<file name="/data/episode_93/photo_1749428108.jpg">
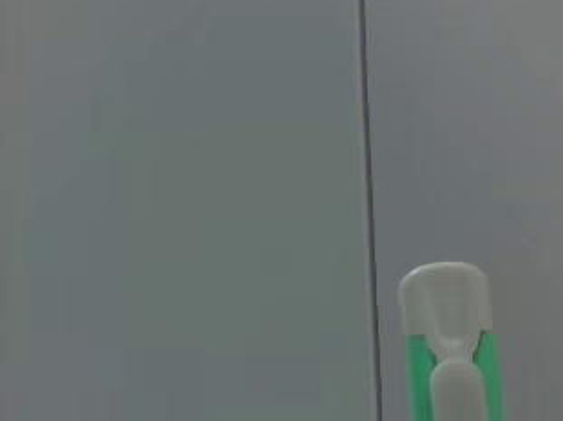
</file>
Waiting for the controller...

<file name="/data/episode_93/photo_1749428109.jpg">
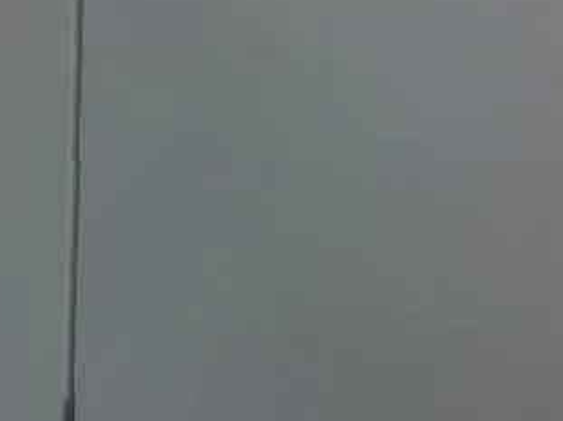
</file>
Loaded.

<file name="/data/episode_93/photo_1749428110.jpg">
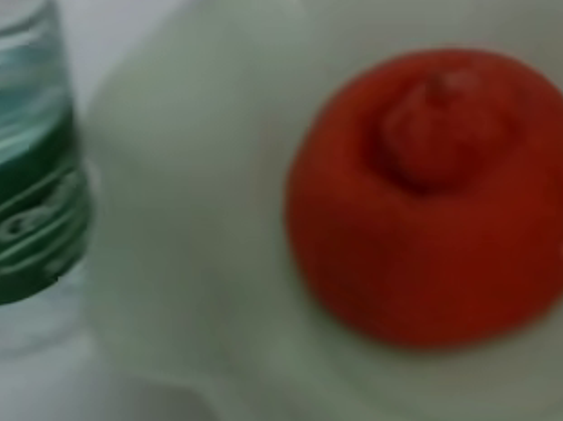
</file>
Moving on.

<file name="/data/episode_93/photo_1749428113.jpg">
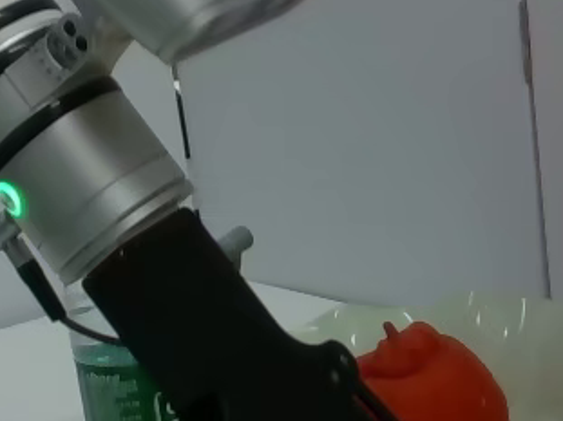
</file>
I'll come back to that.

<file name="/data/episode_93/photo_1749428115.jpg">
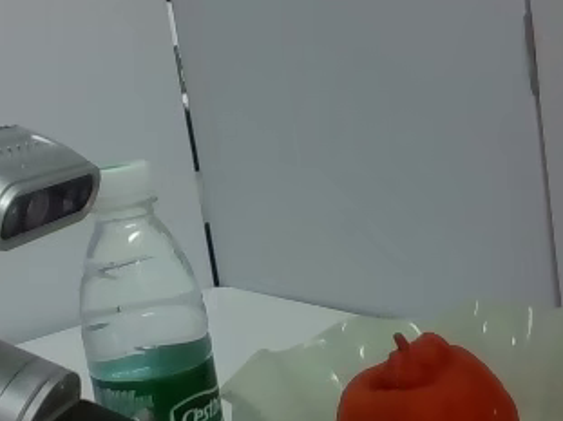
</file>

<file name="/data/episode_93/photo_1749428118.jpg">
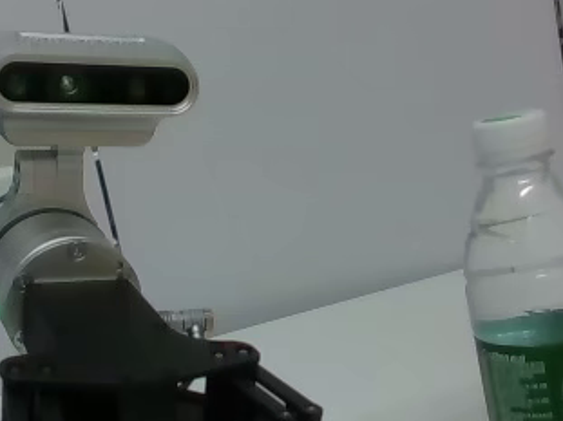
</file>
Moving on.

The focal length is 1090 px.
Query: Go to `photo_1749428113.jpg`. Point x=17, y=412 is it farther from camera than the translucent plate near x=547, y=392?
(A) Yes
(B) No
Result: A
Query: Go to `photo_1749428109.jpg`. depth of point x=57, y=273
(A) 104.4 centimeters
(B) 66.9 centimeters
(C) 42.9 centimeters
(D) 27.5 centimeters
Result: C
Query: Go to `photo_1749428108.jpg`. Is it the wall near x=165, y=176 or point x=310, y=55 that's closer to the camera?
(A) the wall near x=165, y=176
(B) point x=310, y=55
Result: B
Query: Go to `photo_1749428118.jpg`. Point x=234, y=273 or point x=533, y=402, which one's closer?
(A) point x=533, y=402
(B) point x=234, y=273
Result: A
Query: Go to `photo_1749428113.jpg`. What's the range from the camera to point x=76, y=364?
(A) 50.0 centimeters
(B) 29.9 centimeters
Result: A
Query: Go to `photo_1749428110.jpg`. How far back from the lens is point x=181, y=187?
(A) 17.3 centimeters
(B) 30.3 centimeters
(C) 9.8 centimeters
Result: B
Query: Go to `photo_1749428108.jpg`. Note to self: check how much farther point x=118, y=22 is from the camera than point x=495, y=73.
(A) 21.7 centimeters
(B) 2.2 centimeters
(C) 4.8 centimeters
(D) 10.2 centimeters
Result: A
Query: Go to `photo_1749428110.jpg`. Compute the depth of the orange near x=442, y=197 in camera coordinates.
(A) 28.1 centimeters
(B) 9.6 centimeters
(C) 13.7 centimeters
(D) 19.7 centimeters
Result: A
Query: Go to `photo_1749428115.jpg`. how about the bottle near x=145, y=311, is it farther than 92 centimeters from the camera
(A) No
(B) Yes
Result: A
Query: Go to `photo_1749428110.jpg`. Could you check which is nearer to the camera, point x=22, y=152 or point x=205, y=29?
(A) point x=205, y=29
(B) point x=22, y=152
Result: B
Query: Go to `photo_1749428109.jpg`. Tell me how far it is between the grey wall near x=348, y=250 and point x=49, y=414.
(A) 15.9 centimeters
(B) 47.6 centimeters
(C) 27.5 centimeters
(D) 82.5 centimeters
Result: A
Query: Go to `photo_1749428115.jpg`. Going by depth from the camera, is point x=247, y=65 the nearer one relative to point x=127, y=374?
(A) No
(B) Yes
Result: A
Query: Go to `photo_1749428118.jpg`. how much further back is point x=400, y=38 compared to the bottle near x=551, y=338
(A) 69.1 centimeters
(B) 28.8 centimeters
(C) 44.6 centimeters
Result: C
